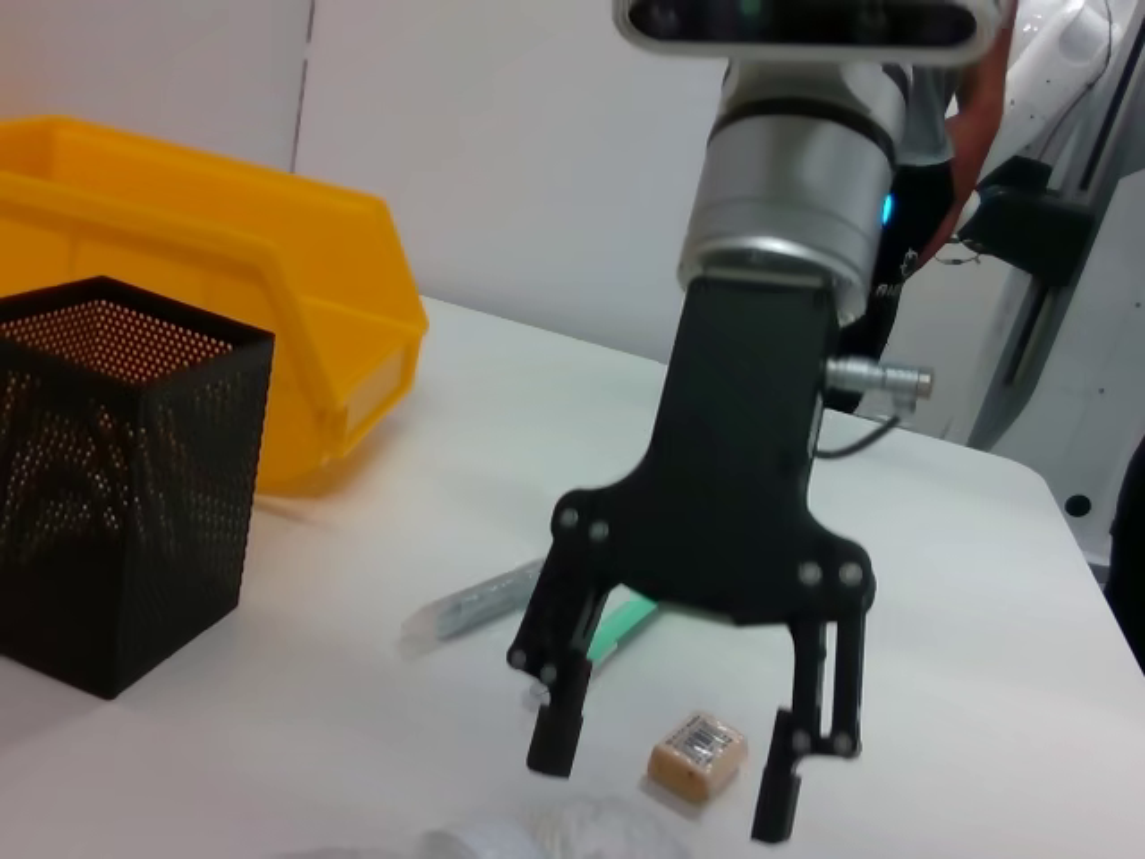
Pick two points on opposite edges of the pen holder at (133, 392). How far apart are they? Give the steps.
Real size ≈ 13.2 cm
Edges: (136, 290), (136, 679)
Size in the image = 679 − 290 = 389 px
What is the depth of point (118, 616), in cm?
33.6
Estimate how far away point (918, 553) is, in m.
0.596
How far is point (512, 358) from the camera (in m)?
0.763
